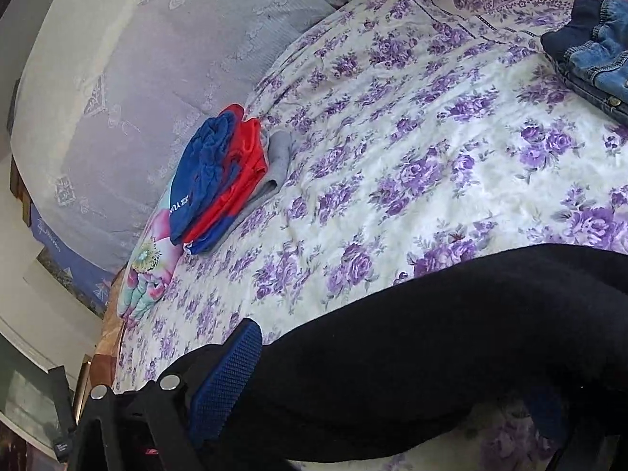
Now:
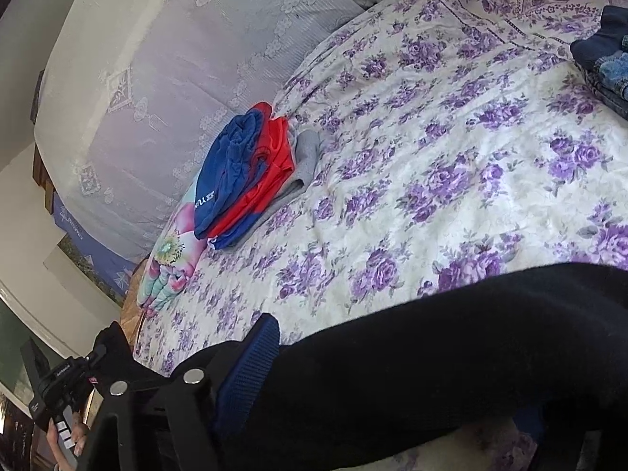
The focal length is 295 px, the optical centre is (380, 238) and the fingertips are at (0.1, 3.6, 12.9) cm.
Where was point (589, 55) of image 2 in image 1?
[559, 45]
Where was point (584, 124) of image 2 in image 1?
[555, 112]
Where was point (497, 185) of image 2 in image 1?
[469, 175]
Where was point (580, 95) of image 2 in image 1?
[550, 85]
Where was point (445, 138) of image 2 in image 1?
[417, 132]
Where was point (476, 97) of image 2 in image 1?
[447, 91]
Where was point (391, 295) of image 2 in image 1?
[366, 288]
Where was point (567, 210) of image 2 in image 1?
[540, 196]
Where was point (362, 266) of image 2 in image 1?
[337, 262]
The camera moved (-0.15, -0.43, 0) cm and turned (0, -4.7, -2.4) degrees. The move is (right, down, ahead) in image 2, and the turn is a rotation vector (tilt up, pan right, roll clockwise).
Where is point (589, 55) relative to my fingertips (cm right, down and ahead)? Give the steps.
In image 1: (559, 45)
Lens distortion: too large to triangulate
Estimated depth ≈ 16.2 cm
Right of the camera ≈ 17.4 cm
Down from the camera ≈ -15.3 cm
Offset = (right, down, depth) - fingertips = (17.4, -15.3, 16.2) - (0.1, 3.6, 12.9) = (17.3, -18.9, 3.3) cm
Would the fingertips close on that exact spot? no
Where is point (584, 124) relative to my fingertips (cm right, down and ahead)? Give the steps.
In image 1: (555, 112)
Lens distortion: too large to triangulate
Estimated depth ≈ 16.7 cm
Right of the camera ≈ 15.1 cm
Down from the camera ≈ -8.4 cm
Offset = (right, down, depth) - fingertips = (15.1, -8.4, 16.7) - (0.1, 3.6, 12.9) = (15.0, -12.0, 3.8) cm
Would the fingertips close on that exact spot? no
